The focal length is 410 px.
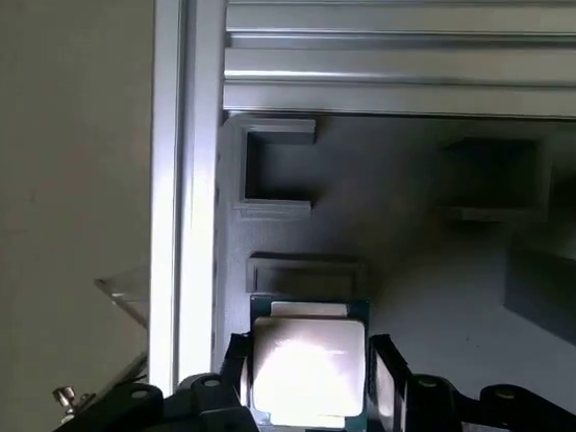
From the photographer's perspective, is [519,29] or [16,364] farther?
[16,364]

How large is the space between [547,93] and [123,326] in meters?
1.024

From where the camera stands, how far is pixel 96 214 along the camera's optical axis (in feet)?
3.302

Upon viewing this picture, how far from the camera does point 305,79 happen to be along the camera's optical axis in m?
0.206

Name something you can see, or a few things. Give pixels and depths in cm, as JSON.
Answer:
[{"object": "cpu", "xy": [306, 376], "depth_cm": 13.9}, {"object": "grey fixture", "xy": [409, 239], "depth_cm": 19.8}]

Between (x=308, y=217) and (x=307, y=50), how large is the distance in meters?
0.082

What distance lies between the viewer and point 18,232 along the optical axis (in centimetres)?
101.9

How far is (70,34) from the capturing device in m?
1.012

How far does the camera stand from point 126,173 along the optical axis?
100.3cm

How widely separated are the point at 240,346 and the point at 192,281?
8.3 cm

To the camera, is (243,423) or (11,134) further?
(11,134)

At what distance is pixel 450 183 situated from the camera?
196mm

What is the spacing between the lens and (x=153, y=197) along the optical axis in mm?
210

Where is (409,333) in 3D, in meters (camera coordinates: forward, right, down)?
(0.199, 0.059, 0.057)

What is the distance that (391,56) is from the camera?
203mm

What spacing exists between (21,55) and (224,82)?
1.086 meters

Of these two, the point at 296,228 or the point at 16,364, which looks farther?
the point at 16,364

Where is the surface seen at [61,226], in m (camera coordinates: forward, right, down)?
(1.012, -0.572, 0.026)
